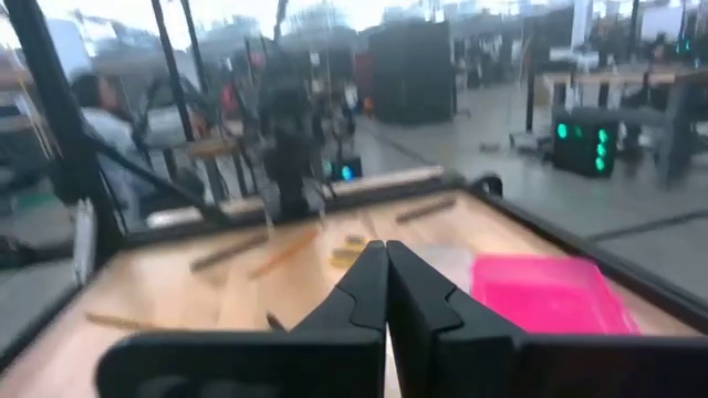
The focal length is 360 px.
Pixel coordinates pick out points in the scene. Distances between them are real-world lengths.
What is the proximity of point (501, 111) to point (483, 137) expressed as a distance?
0.576 m

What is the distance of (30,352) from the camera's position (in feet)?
1.417

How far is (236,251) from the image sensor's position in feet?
2.063

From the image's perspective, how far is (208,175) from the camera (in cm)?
212.3

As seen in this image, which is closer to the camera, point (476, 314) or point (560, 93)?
point (476, 314)

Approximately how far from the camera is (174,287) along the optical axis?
0.538m

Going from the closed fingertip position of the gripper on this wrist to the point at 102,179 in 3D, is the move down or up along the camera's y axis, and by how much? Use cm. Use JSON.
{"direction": "up", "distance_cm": 5.2}

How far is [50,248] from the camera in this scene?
2.281ft

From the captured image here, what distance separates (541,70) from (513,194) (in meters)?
1.815

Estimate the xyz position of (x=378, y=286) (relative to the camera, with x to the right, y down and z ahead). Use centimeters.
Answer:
(0.5, 1.8, 7.2)

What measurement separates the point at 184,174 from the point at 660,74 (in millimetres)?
3450

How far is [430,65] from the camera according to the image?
4809mm

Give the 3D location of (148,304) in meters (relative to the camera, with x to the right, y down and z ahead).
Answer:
(-0.291, 0.152, 0.502)

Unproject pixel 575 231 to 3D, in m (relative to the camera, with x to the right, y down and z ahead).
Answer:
(1.446, 0.222, 2.309)

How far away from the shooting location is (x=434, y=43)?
15.470 ft

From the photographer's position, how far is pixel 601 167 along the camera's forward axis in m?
3.166

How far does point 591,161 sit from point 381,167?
6.426 feet

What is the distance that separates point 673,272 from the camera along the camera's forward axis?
1.811m

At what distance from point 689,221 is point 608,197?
21.83 inches

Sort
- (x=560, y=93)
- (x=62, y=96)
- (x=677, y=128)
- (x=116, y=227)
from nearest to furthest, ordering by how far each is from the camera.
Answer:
(x=62, y=96) < (x=116, y=227) < (x=677, y=128) < (x=560, y=93)

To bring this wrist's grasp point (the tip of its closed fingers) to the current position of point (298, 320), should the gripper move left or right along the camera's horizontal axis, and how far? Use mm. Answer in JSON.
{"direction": "left", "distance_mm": 78}

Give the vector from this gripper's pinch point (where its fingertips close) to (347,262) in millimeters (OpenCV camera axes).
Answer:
(-20, 80, 435)

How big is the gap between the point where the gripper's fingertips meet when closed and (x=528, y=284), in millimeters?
398

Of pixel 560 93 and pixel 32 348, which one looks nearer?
pixel 32 348

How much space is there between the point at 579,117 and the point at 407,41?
94.20 inches

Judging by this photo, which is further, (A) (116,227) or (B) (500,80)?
(B) (500,80)

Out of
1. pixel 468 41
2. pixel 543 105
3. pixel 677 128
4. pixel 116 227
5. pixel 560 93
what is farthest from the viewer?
pixel 468 41
